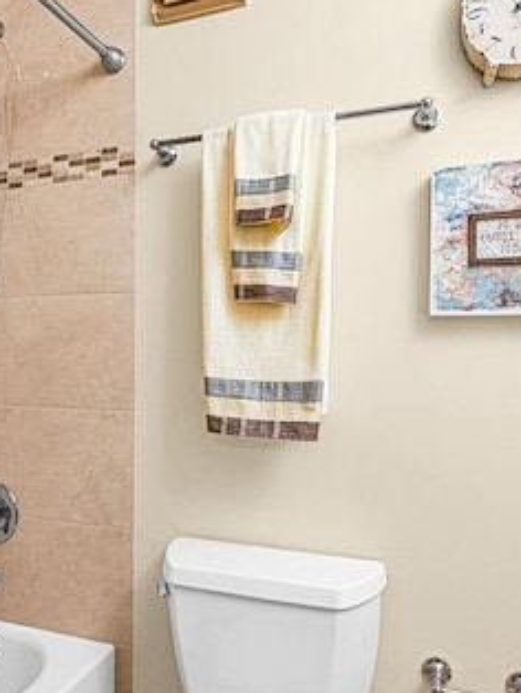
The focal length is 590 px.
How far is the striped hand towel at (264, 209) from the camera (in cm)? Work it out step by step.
Opposite edges: (269, 113), (264, 304)
Physical span: about 39.1 cm
Span in the image = sqrt((269 - 264)^2 + (304 - 113)^2) = 191 px
Depth = focal length * physical span / span in the image = 590 * 39.1 / 191 = 120.8 cm
